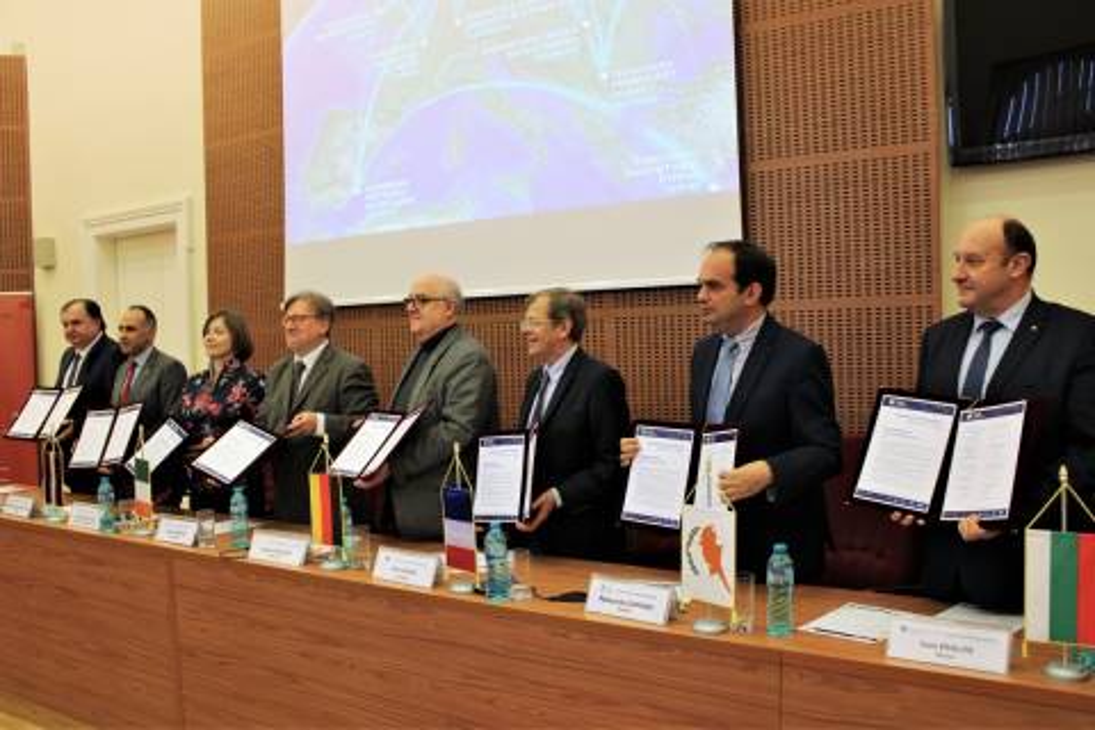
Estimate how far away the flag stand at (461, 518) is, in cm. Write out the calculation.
Opposite edges: (456, 443), (464, 592)
Physical span ≈ 36.5 cm
Span in the image = sqrt((464 - 456)^2 + (592 - 443)^2) = 149 px
Focal length ≈ 1020 px
Depth = focal length * physical span / span in the image = 1020 * 36.5 / 149 = 249.9 cm
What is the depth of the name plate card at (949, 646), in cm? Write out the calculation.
Opposite edges: (887, 634), (1011, 653)
Physical span ≈ 21.2 cm
Span in the image = sqrt((1011 - 887)^2 + (653 - 634)^2) = 125 px
Depth = focal length * physical span / span in the image = 1020 * 21.2 / 125 = 173.0 cm
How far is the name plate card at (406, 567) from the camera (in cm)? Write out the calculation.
Opposite edges: (373, 563), (438, 572)
Physical span ≈ 16.4 cm
Span in the image = sqrt((438 - 373)^2 + (572 - 563)^2) = 66 px
Depth = focal length * physical span / span in the image = 1020 * 16.4 / 66 = 253.5 cm
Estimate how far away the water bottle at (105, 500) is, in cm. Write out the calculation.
Opposite edges: (104, 475), (109, 532)
Physical span ≈ 19.1 cm
Span in the image = sqrt((109 - 104)^2 + (532 - 475)^2) = 57 px
Depth = focal length * physical span / span in the image = 1020 * 19.1 / 57 = 341.8 cm
